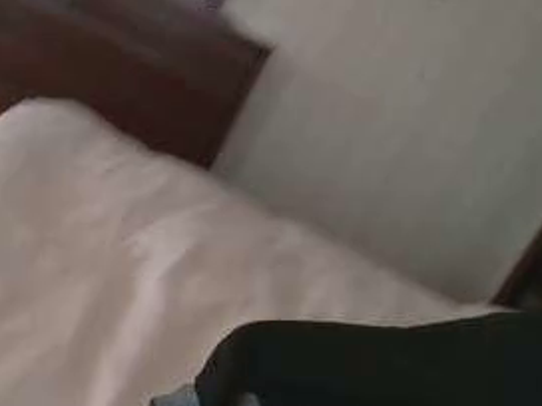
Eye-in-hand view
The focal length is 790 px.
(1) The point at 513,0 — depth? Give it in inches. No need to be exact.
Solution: Looks like 134 in.
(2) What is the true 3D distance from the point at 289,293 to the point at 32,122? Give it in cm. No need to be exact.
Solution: My estimate is 51 cm.
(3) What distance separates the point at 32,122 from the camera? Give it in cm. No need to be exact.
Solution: 127 cm or so.
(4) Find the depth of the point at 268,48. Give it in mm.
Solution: It's 2898 mm away.
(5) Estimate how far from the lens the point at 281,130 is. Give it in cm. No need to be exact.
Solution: 345 cm.
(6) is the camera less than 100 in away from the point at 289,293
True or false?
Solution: true
